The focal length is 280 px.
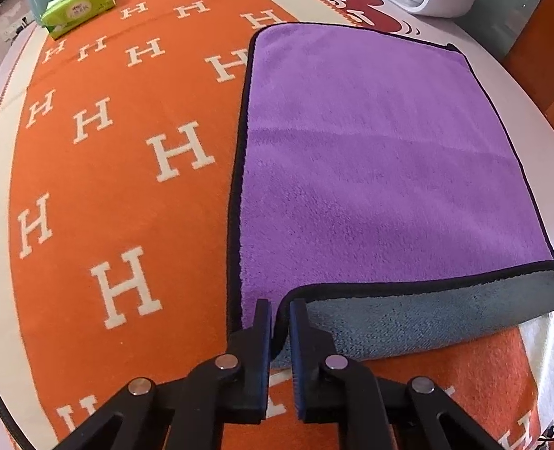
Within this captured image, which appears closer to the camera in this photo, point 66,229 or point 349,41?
point 66,229

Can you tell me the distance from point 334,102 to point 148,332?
0.731 ft

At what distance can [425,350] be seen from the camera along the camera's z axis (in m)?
0.146

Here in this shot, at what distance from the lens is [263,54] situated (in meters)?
0.238

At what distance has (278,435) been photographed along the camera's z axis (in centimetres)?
13.3

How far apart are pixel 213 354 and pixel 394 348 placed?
10.7 centimetres

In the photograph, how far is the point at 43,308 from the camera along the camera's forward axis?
0.151 m

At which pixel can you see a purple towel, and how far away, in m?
(372, 156), 0.197 m

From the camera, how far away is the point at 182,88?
0.743 ft

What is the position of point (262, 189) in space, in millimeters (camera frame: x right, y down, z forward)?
(-9, -23, 184)

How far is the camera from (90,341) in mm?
147

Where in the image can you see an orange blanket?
[109, 183]

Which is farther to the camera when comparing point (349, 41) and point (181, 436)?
point (349, 41)

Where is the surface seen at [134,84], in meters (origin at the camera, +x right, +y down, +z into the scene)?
(-0.143, -0.145, 0.231)

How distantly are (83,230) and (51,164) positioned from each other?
9.6cm

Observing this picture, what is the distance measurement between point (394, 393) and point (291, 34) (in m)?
0.320

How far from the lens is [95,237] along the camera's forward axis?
0.174 metres

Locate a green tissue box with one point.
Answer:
(77, 10)

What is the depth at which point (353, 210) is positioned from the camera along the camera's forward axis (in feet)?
0.589

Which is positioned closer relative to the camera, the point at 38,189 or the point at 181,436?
the point at 181,436
